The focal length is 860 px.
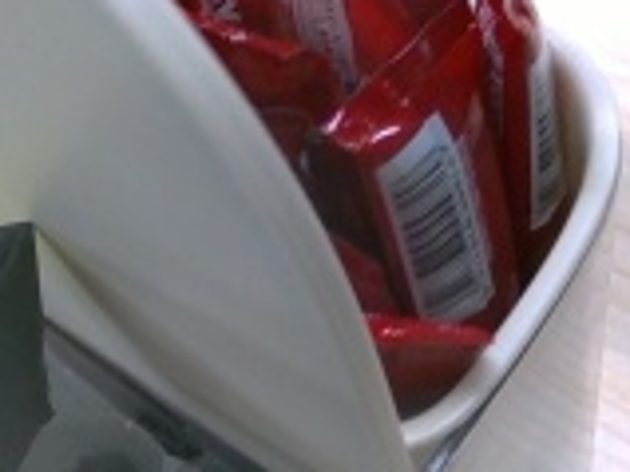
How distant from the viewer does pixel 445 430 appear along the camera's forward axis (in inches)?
3.78

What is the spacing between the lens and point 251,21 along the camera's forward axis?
166 mm

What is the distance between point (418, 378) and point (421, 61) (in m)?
0.04

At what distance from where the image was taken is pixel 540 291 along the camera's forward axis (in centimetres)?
10.5

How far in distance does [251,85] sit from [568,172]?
0.166 feet

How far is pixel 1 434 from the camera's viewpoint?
3.29 inches

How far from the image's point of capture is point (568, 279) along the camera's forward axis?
106 millimetres

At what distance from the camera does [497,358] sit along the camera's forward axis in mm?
100

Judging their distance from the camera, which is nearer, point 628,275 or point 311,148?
point 311,148

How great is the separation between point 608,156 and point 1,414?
81 millimetres

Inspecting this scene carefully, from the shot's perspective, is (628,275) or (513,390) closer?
(513,390)

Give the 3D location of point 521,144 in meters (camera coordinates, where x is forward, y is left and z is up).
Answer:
(0.120, -0.029, 0.013)

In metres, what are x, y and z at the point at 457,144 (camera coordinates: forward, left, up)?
(0.110, -0.018, 0.012)

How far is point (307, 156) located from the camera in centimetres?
11.0

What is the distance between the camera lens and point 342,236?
116 millimetres

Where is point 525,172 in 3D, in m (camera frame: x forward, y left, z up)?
(0.124, -0.030, 0.009)

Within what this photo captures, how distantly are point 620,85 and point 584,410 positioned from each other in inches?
7.37

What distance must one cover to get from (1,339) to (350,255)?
0.157ft

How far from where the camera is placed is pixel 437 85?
0.352ft

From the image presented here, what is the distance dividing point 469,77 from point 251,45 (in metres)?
0.03
